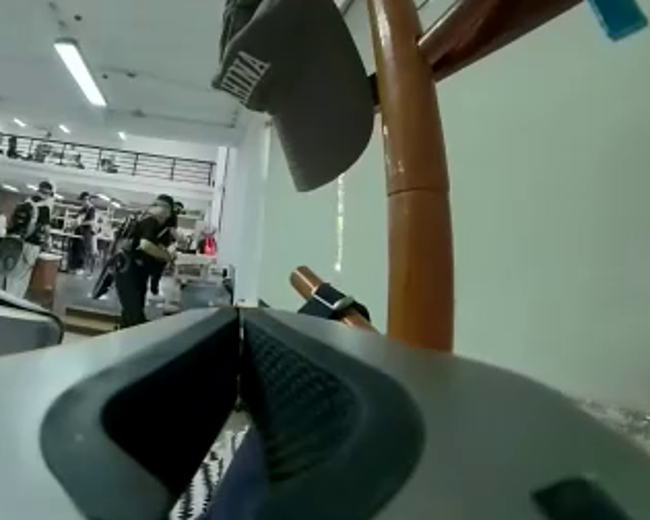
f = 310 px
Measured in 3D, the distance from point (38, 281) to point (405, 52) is 4.56 meters.
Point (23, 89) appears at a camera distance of 2.21 meters.
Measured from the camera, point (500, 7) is 0.13 meters away.
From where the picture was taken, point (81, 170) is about 3.64 meters away.
